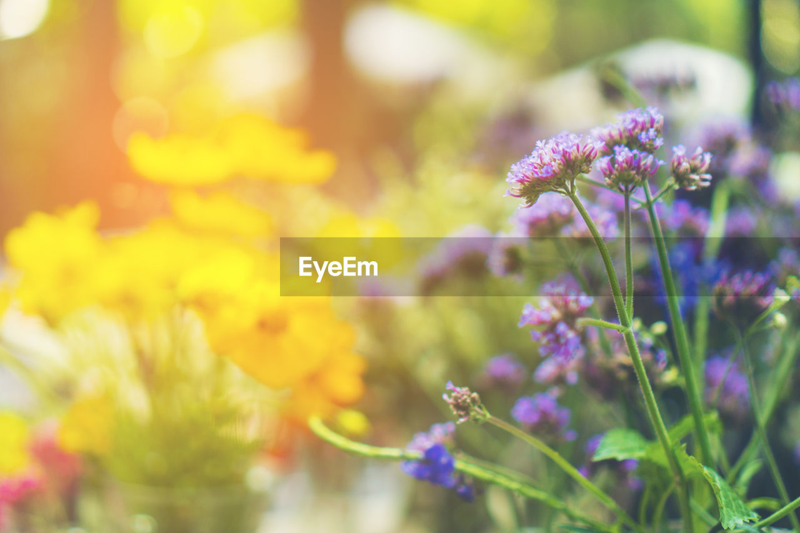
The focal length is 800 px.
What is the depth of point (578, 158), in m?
0.25
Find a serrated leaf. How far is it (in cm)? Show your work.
Location: (723, 496)
Opposite edges: (684, 450), (745, 522)
Size in the image = sqrt((745 - 684)^2 + (522 - 450)^2) = 94 px
True size: about 3.0 cm
Distance from the camera = focal length * true size / size in the image = 800 * 3.0 / 94 = 25.5 cm
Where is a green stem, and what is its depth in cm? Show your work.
Location: (640, 367)
Opposite edges: (575, 194), (693, 528)
Size in the image = sqrt((693 - 575)^2 + (528 - 194)^2) = 354 px
True size: about 11.4 cm
Distance from the camera = focal length * true size / size in the image = 800 * 11.4 / 354 = 25.8 cm
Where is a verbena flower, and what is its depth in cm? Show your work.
Location: (552, 167)
Opposite edges: (506, 192), (596, 142)
Size in the image = sqrt((596 - 506)^2 + (192 - 142)^2) = 103 px
True size: about 3.3 cm
Distance from the camera = focal length * true size / size in the image = 800 * 3.3 / 103 = 25.6 cm
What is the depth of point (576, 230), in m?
0.32
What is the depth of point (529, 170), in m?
0.26
